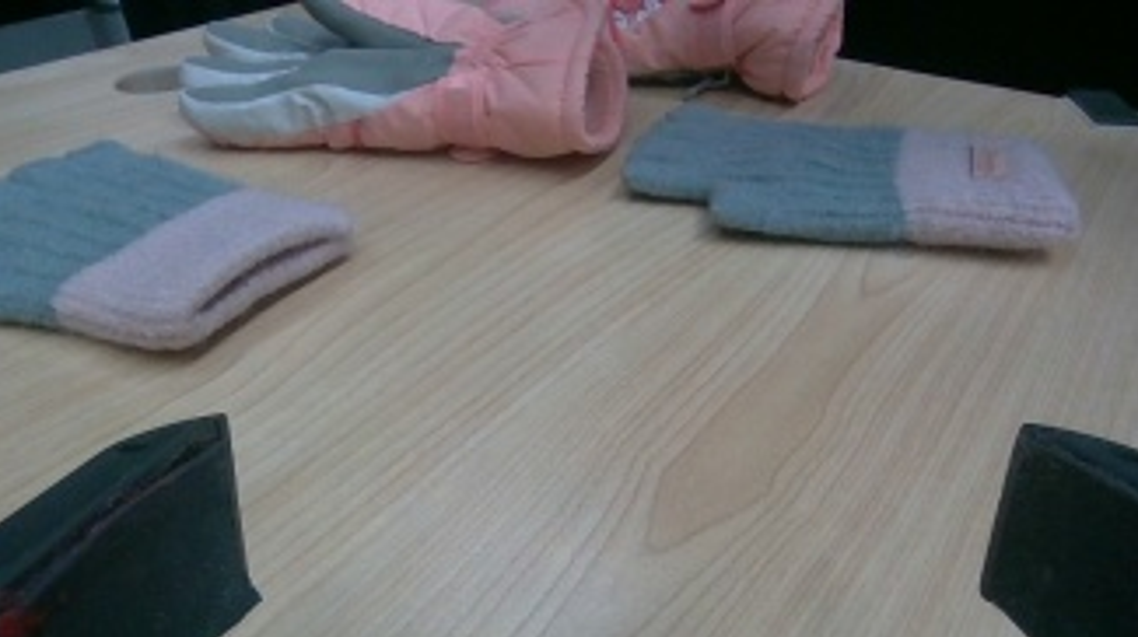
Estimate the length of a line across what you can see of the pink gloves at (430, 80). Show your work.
Actual size ≈ 30.5 cm
Edge pixels: (183, 80), (824, 80)
Size in the image = 824 − 183 = 641 px
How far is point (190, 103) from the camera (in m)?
0.32
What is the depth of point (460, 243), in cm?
26.7
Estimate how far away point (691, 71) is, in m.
0.38
